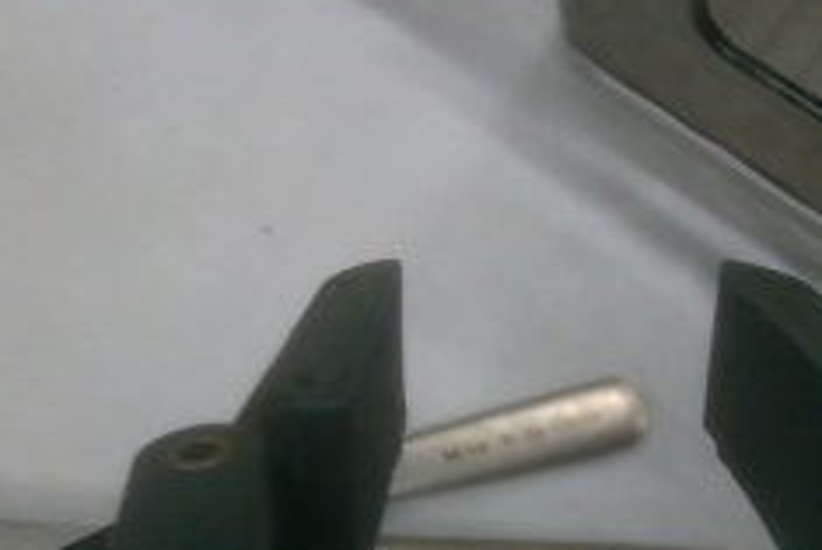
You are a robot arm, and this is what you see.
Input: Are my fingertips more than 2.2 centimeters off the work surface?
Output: yes
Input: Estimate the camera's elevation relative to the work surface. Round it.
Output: 15 centimeters
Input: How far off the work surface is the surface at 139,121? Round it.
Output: 0 centimeters
